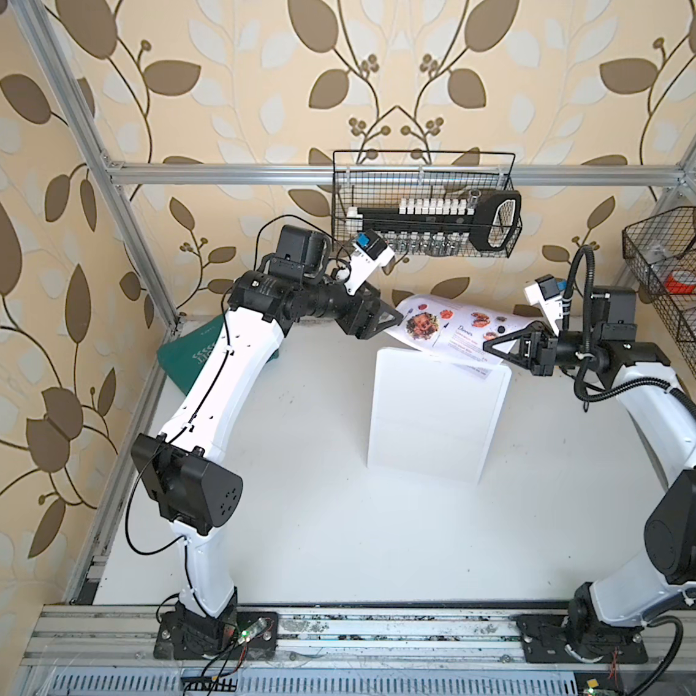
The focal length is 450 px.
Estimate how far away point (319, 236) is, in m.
0.609
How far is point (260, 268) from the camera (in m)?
0.605
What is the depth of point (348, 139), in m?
0.894
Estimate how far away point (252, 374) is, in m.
0.516
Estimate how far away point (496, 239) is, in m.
0.860
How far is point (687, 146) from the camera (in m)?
0.899
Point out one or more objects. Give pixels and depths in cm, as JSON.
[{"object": "white narrow menu rack", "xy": [421, 401], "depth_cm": 79.3}, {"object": "aluminium frame bars", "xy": [690, 174], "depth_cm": 90.5}, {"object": "red item in basket", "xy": [677, 281], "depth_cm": 82.2}]
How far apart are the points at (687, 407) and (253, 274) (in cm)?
54.3
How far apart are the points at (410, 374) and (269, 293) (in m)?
0.316
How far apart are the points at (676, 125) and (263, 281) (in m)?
0.875
